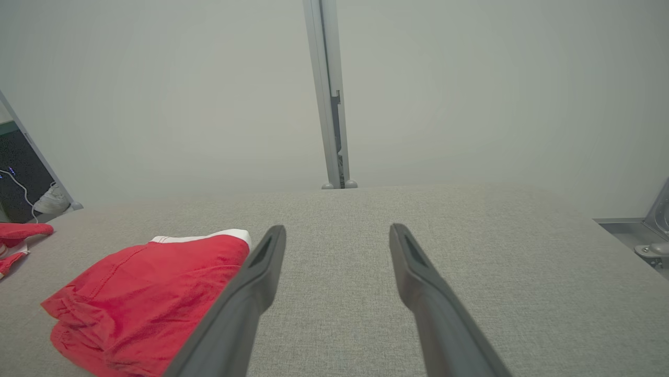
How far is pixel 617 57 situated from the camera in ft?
1.820

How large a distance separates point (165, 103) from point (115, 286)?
0.655 m

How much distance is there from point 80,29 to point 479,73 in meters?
1.016

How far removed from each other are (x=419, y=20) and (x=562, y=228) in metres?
0.522

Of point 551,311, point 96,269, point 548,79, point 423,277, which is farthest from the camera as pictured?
point 548,79

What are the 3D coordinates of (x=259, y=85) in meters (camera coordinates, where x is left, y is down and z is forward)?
(0.195, -0.323, 0.671)

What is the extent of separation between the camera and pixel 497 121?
0.668 metres

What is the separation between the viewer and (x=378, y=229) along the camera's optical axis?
0.359 meters

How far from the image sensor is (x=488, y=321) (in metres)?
0.231

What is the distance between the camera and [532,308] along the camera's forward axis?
9.34 inches

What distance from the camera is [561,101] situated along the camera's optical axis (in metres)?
0.623

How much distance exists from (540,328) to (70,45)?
3.692ft

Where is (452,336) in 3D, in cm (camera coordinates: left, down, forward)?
(-2.9, 3.1, 6.2)

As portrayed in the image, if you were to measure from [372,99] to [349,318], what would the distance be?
58.7 centimetres

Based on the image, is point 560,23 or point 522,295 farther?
point 560,23

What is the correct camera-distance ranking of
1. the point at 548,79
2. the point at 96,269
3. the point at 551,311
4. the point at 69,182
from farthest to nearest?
the point at 69,182 > the point at 548,79 > the point at 96,269 > the point at 551,311

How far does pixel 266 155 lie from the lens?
77.6 cm

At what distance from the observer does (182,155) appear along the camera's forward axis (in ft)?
2.622

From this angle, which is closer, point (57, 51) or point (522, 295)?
point (522, 295)

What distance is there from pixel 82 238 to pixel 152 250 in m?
0.267

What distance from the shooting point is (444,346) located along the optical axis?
0.061 m

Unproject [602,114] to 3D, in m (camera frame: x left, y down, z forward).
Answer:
(-0.685, -0.241, 0.625)

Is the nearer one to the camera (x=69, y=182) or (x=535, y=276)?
(x=535, y=276)
